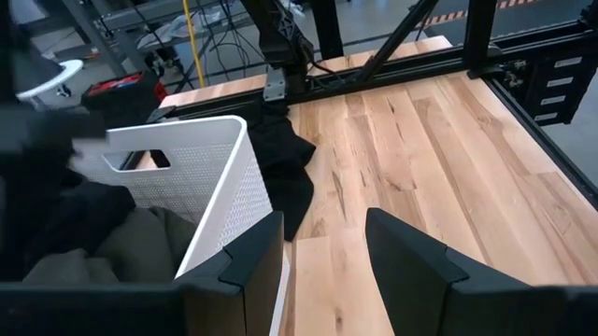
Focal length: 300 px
Along the tool's pointing axis, how far past the tip is the black fabric located at (283, 150)? Tell me briefly.
38.1 centimeters.
Where is the black fabric located at (283, 150) left-right relative to the gripper fingers, and how far? Tell me briefly.
4.1 centimeters to the left, more or less.
